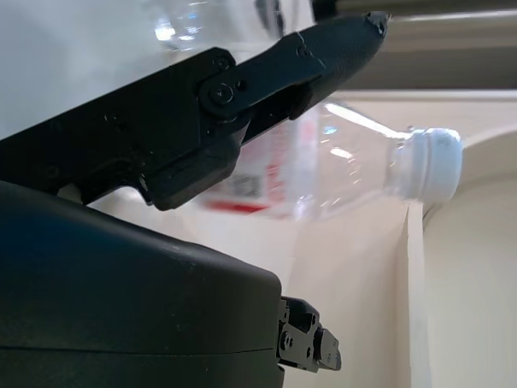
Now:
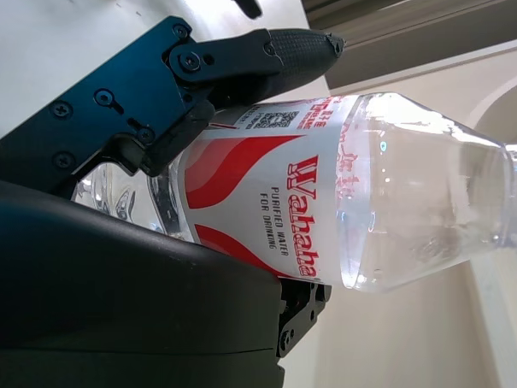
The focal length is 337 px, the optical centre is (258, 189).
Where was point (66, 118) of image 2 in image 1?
on the gripper
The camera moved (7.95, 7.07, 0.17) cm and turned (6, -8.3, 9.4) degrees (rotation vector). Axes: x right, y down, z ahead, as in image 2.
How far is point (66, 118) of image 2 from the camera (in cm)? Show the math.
Match in image 1: it moves with the camera, so can't triangulate
Depth by eye ≈ 7.2 cm
